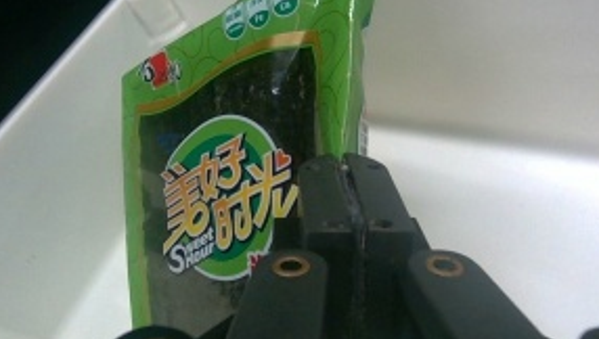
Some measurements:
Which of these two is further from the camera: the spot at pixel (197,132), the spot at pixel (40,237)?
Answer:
spot at pixel (40,237)
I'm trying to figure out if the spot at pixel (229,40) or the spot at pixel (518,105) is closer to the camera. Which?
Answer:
spot at pixel (229,40)
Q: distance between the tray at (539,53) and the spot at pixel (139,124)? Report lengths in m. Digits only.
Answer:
0.142
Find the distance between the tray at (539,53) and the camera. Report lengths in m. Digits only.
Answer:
0.150
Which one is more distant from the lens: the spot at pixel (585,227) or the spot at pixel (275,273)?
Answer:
spot at pixel (585,227)
